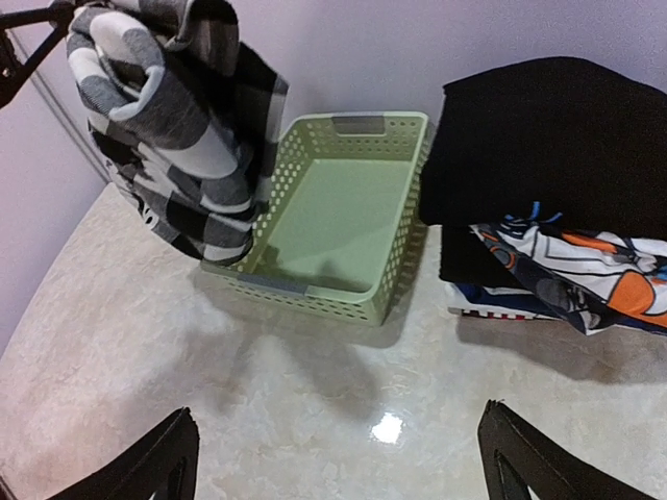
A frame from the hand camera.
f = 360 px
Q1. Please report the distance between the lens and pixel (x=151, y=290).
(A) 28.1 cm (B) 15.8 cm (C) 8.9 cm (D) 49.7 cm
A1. (D) 49.7 cm

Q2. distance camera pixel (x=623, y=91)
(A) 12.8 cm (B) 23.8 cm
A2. (B) 23.8 cm

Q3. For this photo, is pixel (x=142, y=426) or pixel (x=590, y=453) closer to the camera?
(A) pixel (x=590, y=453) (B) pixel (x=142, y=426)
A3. (A) pixel (x=590, y=453)

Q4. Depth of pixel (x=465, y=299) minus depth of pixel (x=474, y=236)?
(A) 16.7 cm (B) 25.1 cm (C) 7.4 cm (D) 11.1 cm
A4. (C) 7.4 cm

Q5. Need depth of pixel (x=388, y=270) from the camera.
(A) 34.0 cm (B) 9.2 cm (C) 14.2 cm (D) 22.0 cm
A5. (A) 34.0 cm

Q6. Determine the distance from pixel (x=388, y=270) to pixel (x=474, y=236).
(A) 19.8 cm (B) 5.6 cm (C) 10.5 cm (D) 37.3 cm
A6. (C) 10.5 cm

